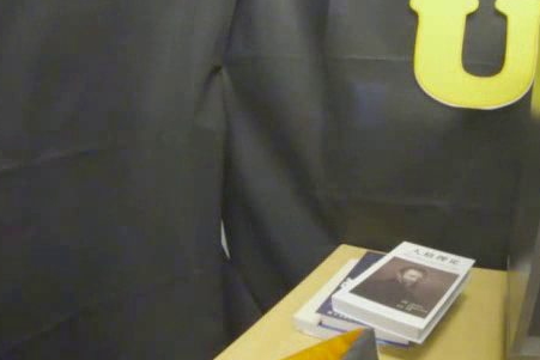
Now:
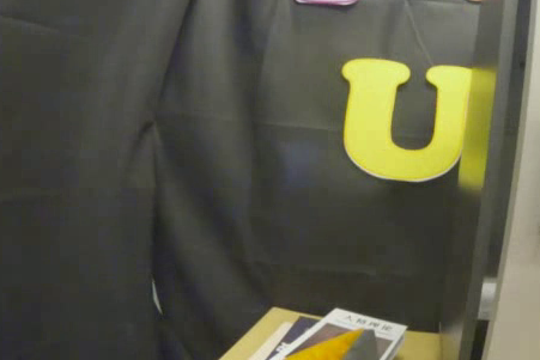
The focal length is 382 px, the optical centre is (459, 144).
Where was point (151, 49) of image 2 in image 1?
out of view
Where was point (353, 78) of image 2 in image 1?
[422, 9]
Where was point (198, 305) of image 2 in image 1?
[266, 245]
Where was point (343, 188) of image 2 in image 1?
[415, 116]
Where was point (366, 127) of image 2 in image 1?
[437, 57]
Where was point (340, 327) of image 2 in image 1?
[404, 261]
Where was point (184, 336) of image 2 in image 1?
[250, 280]
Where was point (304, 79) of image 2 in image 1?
[373, 13]
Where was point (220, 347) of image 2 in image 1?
[282, 290]
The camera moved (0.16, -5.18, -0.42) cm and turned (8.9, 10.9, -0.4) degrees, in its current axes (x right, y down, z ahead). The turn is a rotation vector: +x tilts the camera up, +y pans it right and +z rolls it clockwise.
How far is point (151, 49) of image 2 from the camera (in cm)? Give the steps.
Same point in image 1: out of view, so can't triangulate
Depth ~ 74.5 cm
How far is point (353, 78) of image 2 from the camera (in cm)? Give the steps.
Same point in image 1: (422, 9)
Lens distortion: too large to triangulate
Depth ~ 93.3 cm
